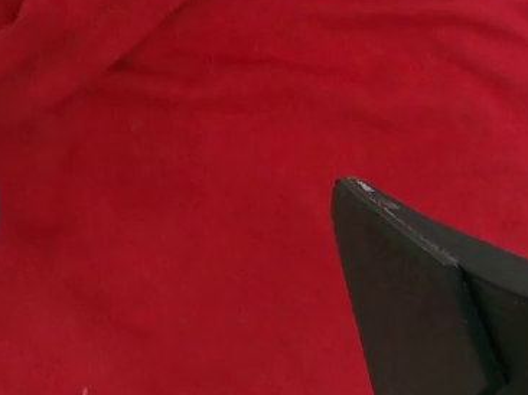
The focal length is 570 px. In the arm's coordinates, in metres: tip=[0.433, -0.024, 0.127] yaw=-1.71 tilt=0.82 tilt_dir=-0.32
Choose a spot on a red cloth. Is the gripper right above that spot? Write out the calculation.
Red cloth: pixel (222, 12)
Going straight down, the gripper lands at: (121, 136)
Error right in the picture ≈ 0.050 m
Error up in the picture ≈ 0.059 m
Picture right, in the arm's axes = (cos(yaw), sin(yaw)) = (cos(-1.71), sin(-1.71)) = (-0.139, -0.990)
Picture up, in the arm's axes = (-sin(yaw), cos(yaw)) = (0.990, -0.139)
Move = error right × picture right + error up × picture up = 0.050 × (-0.139, -0.990) + 0.059 × (0.990, -0.139) = (0.051, -0.058) m
Goal = tip + move = (0.433, -0.024) + (0.051, -0.058) = (0.484, -0.082) m
Length of the move = √(0.051² + (-0.058)²) = 0.077 m
Lined up (within 0.02 m)? 0.077 ≥ 0.02, so no
